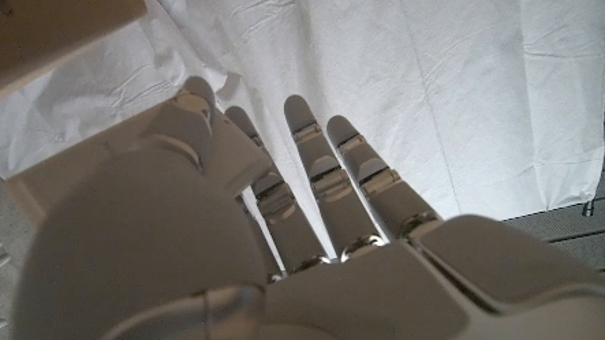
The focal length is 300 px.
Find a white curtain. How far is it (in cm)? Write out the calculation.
Position in the image: (434, 85)
Edges: (29, 86), (602, 86)
Apparent size = 602 - 29 = 573 px
Physical size ≈ 137.7 cm
Distance = focal length · physical size / apparent size = 300 · 137.7 / 573 = 72.1 cm
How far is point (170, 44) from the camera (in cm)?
72.1
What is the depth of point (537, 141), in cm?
74.0
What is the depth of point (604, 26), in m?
0.611
